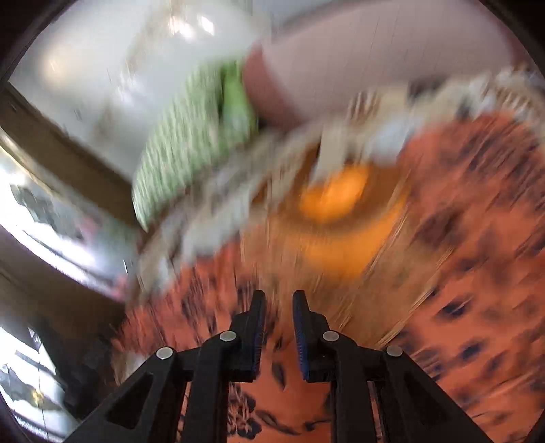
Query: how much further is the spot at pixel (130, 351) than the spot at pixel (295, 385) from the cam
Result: 23.3 cm
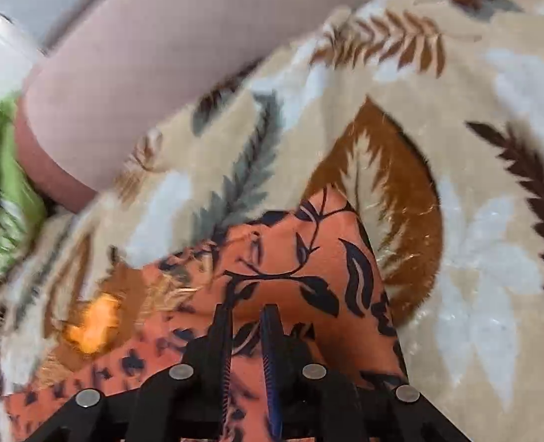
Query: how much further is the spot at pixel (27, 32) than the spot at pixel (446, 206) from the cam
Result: 15.7 cm
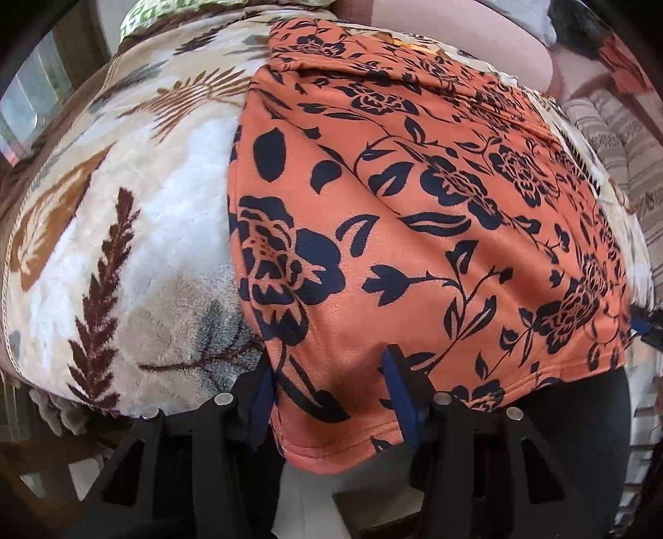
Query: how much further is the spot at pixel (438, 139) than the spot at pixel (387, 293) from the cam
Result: 5.0 cm
